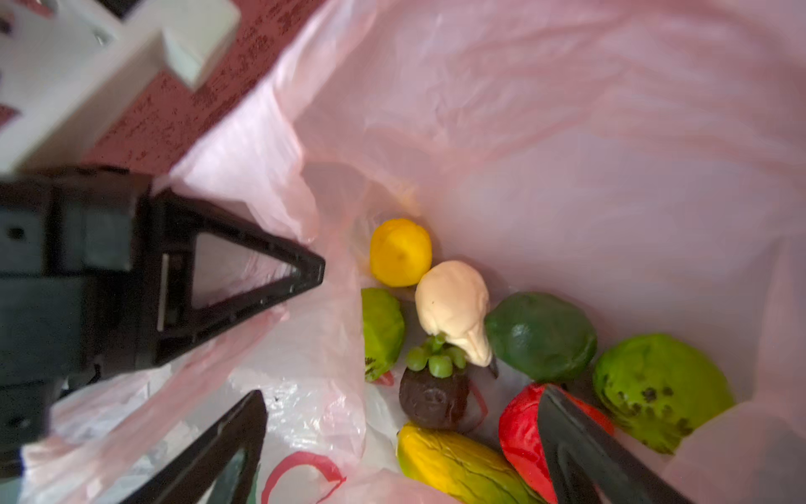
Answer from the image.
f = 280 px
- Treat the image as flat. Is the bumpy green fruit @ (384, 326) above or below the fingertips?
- above
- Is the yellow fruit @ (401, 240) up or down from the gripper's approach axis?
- down
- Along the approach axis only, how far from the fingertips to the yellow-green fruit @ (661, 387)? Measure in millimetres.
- 59 millimetres
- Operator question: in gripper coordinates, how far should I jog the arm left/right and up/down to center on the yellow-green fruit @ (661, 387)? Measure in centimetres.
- right: 17.1 centimetres, down: 7.0 centimetres
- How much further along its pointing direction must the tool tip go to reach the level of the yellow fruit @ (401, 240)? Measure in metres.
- 0.189 metres
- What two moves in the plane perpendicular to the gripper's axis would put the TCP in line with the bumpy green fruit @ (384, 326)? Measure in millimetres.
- left: 10 millimetres, down: 86 millimetres
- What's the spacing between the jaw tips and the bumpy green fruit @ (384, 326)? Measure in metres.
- 0.158 metres
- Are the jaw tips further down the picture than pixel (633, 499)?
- no
